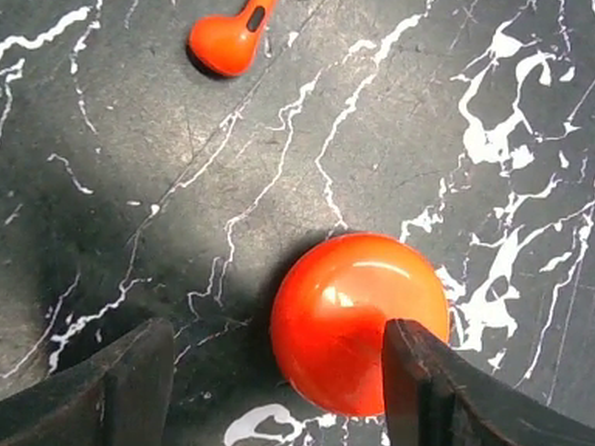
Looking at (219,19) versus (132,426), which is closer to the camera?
(132,426)

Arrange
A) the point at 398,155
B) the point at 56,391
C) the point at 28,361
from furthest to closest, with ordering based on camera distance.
the point at 398,155 > the point at 28,361 > the point at 56,391

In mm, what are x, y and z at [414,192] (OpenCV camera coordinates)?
(34, -9, 179)

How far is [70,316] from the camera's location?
15.6 centimetres

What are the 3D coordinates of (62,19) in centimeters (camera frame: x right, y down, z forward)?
(-5.8, -5.0, 15.4)

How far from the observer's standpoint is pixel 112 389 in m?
0.097

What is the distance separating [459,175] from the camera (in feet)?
0.600

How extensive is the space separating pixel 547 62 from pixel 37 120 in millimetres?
148

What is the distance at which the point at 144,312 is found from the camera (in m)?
0.161

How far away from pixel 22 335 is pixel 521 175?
0.149 metres

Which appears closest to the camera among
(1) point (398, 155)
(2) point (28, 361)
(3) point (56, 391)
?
(3) point (56, 391)

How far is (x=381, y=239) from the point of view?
159 millimetres

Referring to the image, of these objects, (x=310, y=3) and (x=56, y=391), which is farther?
(x=310, y=3)

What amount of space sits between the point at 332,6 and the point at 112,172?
75 millimetres

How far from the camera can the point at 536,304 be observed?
0.192m

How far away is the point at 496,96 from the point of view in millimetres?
185

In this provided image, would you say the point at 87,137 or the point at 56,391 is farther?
the point at 87,137

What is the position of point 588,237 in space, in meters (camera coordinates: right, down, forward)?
(0.095, 0.005, 0.196)

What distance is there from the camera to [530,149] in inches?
7.44

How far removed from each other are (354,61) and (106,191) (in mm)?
76

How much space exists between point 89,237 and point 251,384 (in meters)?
0.059

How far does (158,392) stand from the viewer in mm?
130

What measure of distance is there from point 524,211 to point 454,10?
6.4 cm
